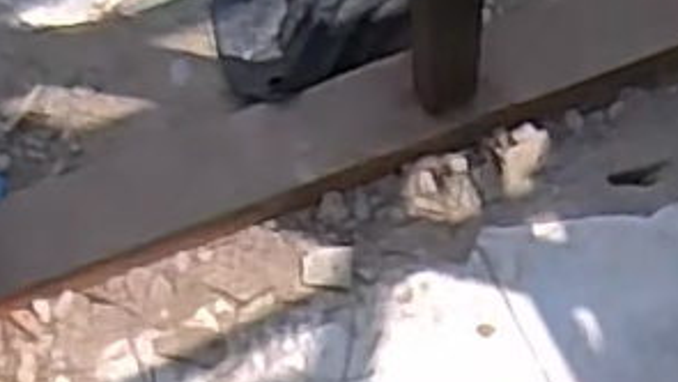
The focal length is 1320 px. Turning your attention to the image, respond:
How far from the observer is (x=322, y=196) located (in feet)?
5.042

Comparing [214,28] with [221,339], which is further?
[214,28]

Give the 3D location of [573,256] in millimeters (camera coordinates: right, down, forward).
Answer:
(271, 76, 1519)

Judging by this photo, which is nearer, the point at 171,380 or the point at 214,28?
the point at 171,380

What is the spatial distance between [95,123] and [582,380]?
664 millimetres

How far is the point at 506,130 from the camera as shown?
1567mm

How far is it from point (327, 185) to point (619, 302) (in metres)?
0.360

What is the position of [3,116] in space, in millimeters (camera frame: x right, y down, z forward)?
(-411, -92, 1621)

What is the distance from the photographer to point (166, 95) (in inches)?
63.97

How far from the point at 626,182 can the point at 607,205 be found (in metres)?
0.041

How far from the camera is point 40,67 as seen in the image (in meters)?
1.660

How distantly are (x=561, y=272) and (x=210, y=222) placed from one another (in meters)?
0.410

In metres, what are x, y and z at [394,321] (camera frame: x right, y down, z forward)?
(0.062, 0.146, 1.483)

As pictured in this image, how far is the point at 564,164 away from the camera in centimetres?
156.8

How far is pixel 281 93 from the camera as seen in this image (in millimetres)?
1556

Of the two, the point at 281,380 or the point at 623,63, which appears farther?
the point at 623,63

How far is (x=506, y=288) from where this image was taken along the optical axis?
1.501 metres

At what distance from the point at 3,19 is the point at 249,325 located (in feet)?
1.773

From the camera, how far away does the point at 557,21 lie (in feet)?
5.445

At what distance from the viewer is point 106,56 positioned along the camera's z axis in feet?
5.462

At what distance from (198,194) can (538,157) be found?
406 mm
